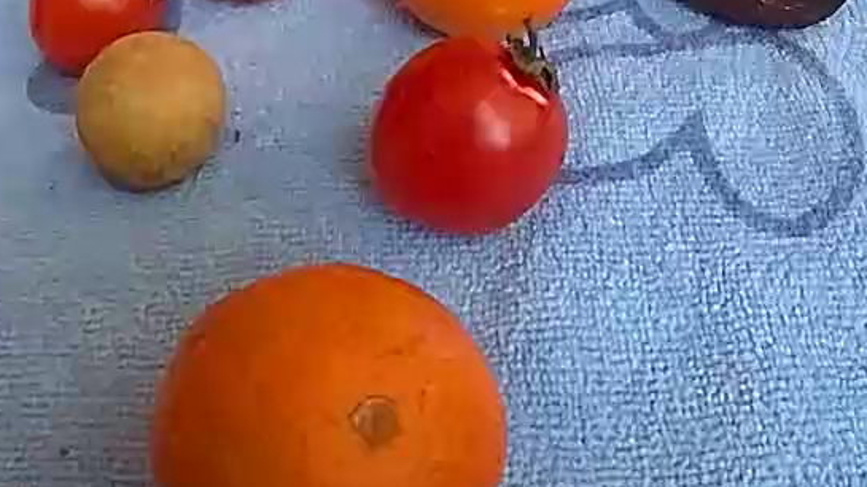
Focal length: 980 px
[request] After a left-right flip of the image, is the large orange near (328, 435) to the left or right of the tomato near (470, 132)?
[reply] right
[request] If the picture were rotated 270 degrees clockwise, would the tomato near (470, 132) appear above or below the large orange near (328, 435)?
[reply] above
